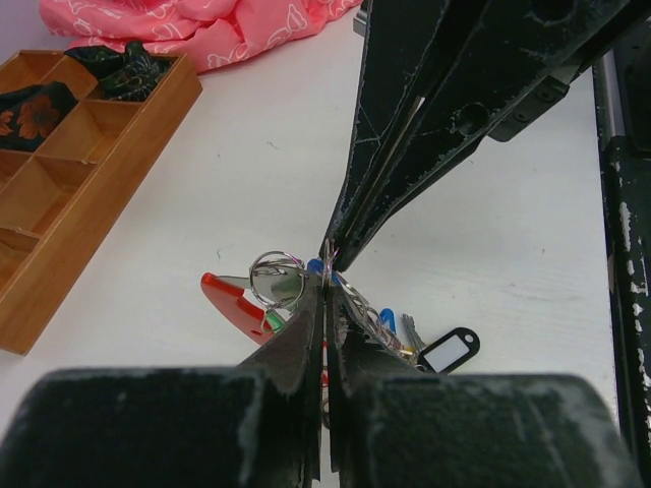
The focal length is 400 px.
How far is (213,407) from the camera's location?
1.25 inches

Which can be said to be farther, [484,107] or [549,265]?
[549,265]

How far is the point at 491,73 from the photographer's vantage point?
0.09 m

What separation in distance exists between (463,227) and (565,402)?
0.31 metres

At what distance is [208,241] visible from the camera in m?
0.36

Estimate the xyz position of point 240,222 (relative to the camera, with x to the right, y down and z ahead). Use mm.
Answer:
(-83, -19, 364)

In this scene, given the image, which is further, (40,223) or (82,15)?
(82,15)

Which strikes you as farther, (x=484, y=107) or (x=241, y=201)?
(x=241, y=201)

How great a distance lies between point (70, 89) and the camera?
452 mm

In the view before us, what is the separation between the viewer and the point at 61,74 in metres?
0.47

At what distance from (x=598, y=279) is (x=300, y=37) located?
43.8cm

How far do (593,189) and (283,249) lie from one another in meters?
0.27

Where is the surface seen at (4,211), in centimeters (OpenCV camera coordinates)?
(-30.4, -2.9, 36.5)

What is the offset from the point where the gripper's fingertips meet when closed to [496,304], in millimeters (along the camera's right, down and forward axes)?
(123, 25, 139)

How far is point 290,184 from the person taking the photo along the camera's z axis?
0.38 metres

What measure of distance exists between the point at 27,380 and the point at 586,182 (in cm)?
48.2

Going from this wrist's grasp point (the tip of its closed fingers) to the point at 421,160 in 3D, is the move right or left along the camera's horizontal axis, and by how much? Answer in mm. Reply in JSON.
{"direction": "right", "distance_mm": 29}

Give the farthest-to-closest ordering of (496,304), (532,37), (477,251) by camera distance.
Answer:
1. (477,251)
2. (496,304)
3. (532,37)

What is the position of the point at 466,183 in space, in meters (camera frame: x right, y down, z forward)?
(0.120, -0.053, 0.352)

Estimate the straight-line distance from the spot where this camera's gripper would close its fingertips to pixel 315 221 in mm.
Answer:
207

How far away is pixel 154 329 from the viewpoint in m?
0.32

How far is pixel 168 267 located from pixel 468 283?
25.2 cm

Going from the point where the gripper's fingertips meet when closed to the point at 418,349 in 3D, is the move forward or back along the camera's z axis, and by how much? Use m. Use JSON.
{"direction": "forward", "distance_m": 0.126}

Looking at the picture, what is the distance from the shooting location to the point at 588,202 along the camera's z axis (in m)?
0.32

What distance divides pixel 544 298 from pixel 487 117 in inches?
9.02

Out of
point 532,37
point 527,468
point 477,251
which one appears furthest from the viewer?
point 477,251

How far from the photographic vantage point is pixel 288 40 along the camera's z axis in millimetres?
510
